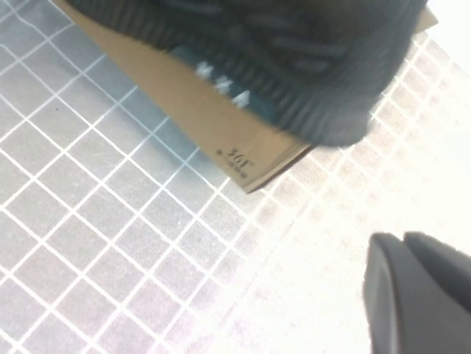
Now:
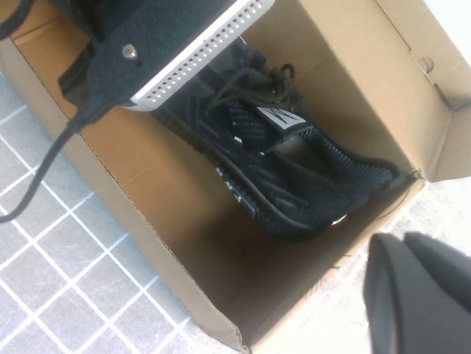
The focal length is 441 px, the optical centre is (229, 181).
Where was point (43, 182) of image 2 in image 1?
[66, 103]
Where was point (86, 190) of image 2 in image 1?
[105, 107]
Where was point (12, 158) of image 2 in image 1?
[38, 85]
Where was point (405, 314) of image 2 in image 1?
on the gripper
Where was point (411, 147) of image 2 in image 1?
hidden
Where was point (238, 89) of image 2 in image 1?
out of view
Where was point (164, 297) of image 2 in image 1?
[181, 192]
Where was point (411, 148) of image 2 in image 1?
hidden
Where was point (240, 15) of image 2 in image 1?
out of view
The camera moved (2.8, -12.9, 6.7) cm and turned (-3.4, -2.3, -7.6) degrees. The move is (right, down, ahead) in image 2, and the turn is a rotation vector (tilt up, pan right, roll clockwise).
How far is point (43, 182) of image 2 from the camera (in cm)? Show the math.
In image 1: (66, 103)
Lens distortion: small
With the camera's turn undone = (66, 103) rotated by (3.4, 2.3, 7.6) degrees = (97, 57)
Disparity in y = 57 − 182 = -125 px
Pixels from centre = 57 − 181 = -124 px
Depth = (focal length × move down − pixels from centre × move ahead) / disparity = (441 × (-12.9) − (-124) × 6.7) / (-125) = (-5688.9 − (-830.8)) / (-125) = -4858.1 / (-125) = 38.9 cm
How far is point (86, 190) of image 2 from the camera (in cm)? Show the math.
In image 1: (105, 107)
Lens distortion: small
With the camera's turn undone = (105, 107) rotated by (3.4, 2.3, 7.6) degrees = (135, 66)
Disparity in y = 66 − 190 = -124 px
Pixels from centre = 66 − 181 = -115 px
Depth = (focal length × move down − pixels from centre × move ahead) / disparity = (441 × (-12.9) − (-115) × 6.7) / (-124) = (-5688.9 − (-770.5)) / (-124) = -4918.4 / (-124) = 39.7 cm
